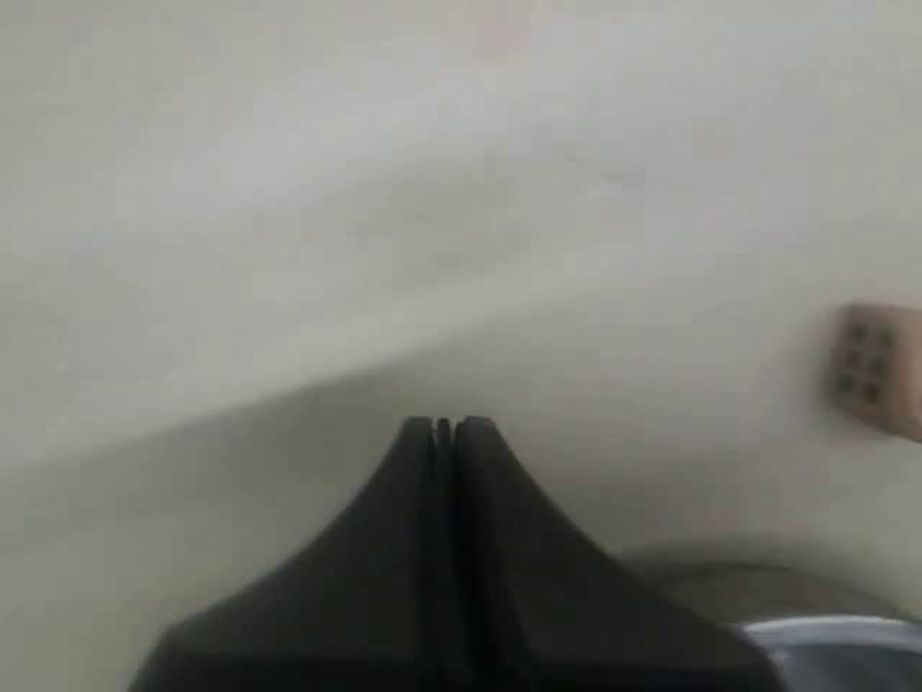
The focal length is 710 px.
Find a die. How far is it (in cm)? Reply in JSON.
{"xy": [872, 368], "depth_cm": 17.4}
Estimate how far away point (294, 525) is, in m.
0.19
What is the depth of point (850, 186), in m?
0.18
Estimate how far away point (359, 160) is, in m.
0.18
